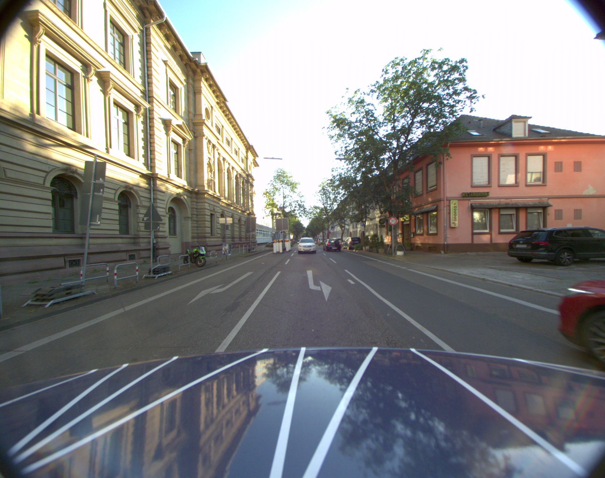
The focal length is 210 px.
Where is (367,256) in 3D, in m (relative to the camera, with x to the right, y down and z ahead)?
(5.59, 1.32, 18.54)

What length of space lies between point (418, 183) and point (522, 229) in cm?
814

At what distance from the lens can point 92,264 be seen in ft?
32.3

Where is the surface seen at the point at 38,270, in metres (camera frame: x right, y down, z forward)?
(-9.82, 1.06, 7.86)

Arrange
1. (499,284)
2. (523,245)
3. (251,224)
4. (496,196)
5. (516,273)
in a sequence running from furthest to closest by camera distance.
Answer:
(251,224) > (496,196) > (523,245) > (516,273) > (499,284)

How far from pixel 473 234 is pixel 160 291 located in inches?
778

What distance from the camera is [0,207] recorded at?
701 cm

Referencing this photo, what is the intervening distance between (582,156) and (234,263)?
27.0m

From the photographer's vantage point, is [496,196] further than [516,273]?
Yes

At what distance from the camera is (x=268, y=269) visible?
38.9ft

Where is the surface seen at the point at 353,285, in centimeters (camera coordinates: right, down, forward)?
(171, 151, 734)

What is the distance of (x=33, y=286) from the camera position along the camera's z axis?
752cm

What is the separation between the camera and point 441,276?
349 inches

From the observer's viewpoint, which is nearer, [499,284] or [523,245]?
[499,284]

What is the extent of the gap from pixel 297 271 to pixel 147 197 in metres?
10.9

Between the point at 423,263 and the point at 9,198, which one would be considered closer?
the point at 9,198

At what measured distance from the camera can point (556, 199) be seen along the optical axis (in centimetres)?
1596

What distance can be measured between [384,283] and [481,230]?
45.6 ft

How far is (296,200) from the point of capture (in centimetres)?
4150

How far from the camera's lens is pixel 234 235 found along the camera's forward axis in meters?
27.3

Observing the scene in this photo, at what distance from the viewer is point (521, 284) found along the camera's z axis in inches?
276

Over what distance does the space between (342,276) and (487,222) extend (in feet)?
47.8

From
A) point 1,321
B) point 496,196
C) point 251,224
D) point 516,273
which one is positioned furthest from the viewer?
point 251,224
